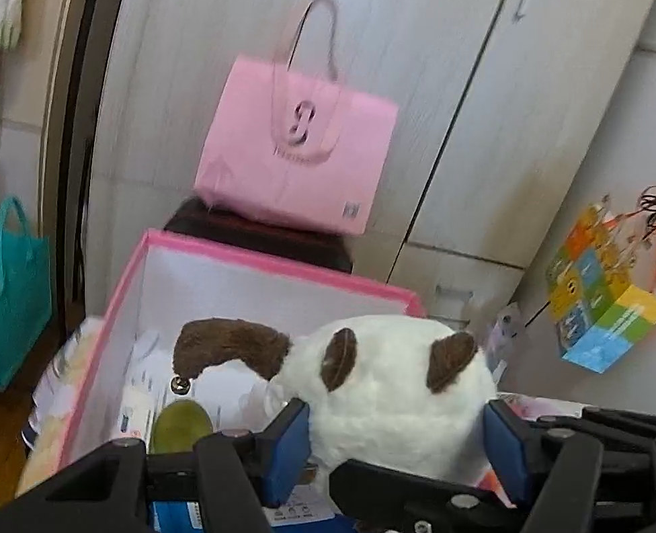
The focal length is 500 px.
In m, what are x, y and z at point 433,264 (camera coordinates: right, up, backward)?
(0.248, 0.006, -1.172)

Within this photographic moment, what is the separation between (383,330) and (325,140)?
756 mm

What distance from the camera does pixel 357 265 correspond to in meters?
1.148

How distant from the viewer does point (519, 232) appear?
1152 mm

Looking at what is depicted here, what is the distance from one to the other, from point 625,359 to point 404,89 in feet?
2.215

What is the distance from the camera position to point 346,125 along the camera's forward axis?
87.4 cm

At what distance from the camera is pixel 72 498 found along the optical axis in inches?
3.04

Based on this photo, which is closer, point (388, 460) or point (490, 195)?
point (388, 460)

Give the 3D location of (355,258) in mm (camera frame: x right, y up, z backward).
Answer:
(63, 19, -1139)

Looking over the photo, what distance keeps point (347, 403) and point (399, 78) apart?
900 millimetres

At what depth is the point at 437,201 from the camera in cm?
108.4

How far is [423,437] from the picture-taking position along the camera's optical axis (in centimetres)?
13.5

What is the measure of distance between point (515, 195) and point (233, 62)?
0.684 m

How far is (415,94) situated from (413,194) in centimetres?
22.3

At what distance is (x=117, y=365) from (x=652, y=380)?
818 millimetres

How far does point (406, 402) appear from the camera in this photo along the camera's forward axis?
140mm

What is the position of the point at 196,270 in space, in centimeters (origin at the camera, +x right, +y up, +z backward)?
(-9.4, -0.2, -35.0)

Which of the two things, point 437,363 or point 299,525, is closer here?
point 437,363

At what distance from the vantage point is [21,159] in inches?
40.69

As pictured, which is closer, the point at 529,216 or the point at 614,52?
the point at 614,52

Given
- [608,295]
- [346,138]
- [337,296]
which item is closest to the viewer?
[337,296]

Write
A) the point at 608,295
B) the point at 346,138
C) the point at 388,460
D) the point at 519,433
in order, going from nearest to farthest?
the point at 519,433 → the point at 388,460 → the point at 608,295 → the point at 346,138

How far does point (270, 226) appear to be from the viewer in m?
0.937
